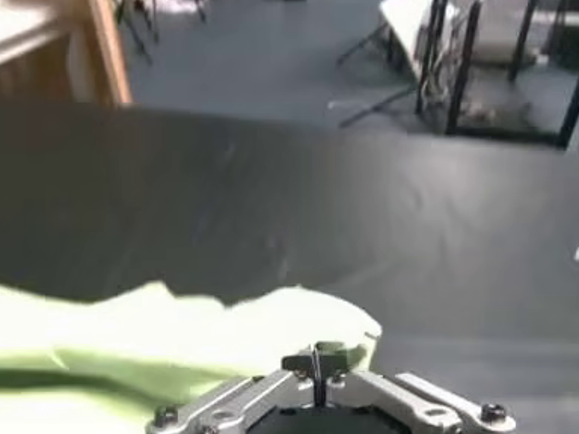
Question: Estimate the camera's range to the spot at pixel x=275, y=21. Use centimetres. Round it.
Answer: About 420 centimetres.

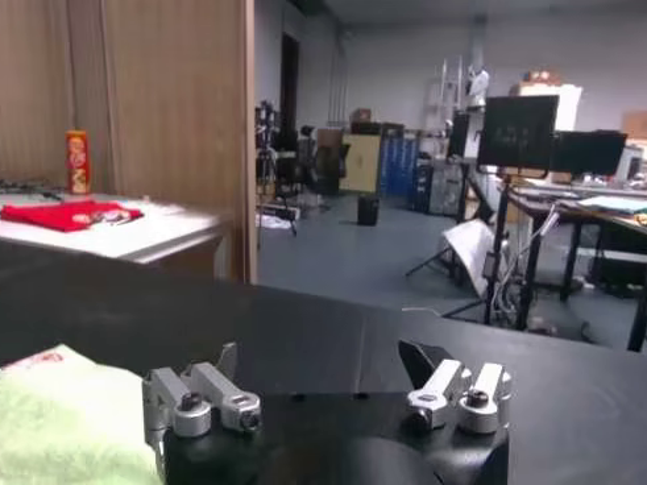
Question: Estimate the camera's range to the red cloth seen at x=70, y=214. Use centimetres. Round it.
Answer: About 98 centimetres.

